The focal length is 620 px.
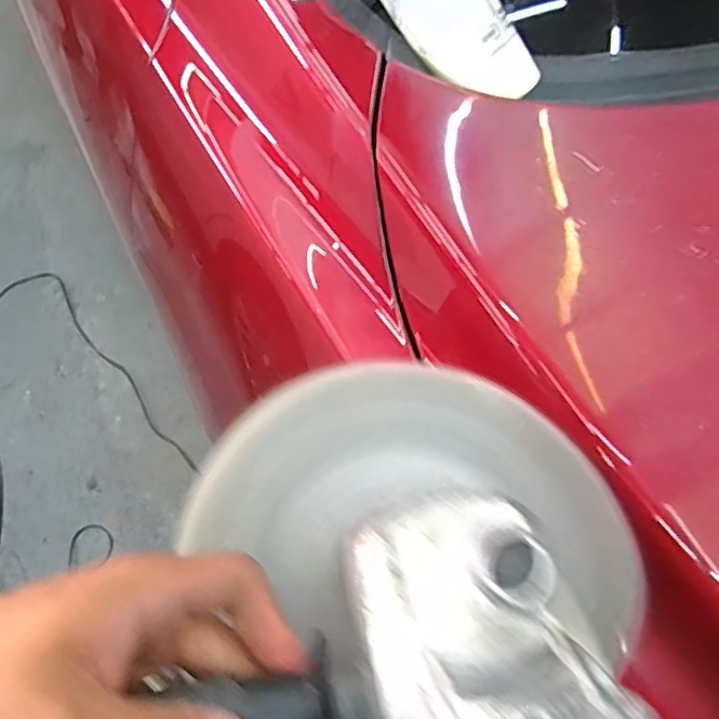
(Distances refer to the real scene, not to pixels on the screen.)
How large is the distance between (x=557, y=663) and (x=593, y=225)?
0.253 metres

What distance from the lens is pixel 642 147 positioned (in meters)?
0.406

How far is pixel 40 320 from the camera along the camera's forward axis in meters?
1.398

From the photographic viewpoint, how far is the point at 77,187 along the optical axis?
147.7 cm

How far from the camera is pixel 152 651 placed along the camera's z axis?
229mm

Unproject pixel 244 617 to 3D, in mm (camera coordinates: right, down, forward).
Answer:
(-45, 99, 232)

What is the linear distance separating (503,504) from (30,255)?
148.0 centimetres

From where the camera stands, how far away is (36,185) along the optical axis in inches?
59.15

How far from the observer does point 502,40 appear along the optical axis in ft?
1.304

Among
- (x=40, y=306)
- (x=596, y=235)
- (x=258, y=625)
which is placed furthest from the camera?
(x=40, y=306)

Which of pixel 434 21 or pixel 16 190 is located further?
pixel 16 190

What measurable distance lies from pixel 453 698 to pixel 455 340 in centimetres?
24.8

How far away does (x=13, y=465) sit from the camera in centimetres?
128.8

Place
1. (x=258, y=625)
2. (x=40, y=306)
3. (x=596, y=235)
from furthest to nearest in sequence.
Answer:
(x=40, y=306) → (x=596, y=235) → (x=258, y=625)

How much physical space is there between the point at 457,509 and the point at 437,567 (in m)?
0.025

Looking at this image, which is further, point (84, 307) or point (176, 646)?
point (84, 307)

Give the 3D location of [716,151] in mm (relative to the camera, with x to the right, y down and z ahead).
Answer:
(211, -126, 415)

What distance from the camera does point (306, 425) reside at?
13.52 inches

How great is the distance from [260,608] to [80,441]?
124.9 centimetres

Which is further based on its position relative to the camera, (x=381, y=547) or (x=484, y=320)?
(x=484, y=320)

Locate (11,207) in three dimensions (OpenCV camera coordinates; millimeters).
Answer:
(-890, -387, 1467)

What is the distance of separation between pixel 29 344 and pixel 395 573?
1.404 m

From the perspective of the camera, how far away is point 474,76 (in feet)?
1.309
